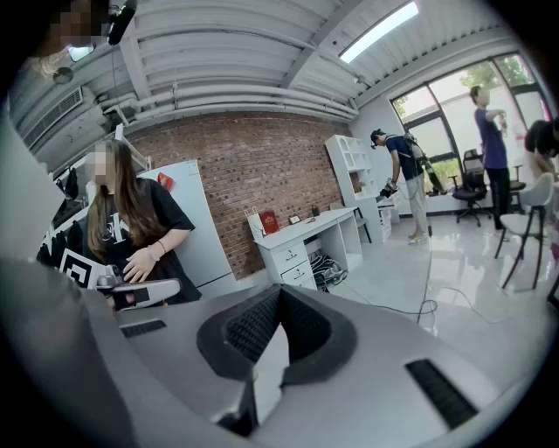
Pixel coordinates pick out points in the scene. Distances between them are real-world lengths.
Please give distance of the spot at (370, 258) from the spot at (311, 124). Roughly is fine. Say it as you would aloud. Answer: two hundred forty-one centimetres
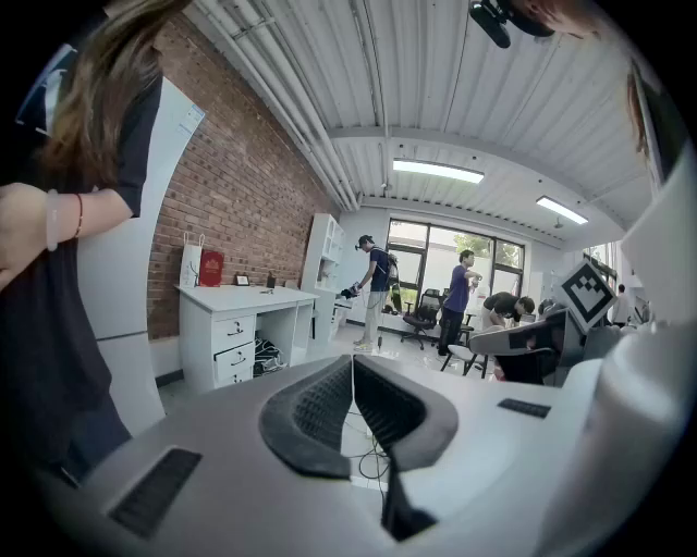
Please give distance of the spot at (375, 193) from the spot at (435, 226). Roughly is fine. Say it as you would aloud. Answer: one hundred fifty-seven centimetres
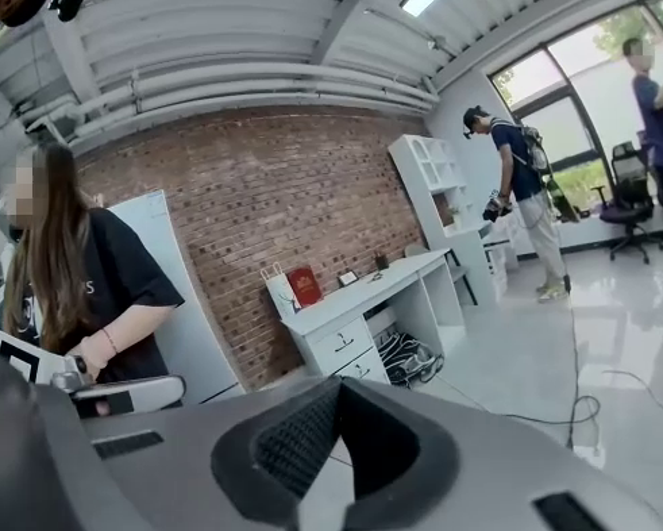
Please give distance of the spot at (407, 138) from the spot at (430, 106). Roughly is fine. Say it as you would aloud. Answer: one hundred fourteen centimetres
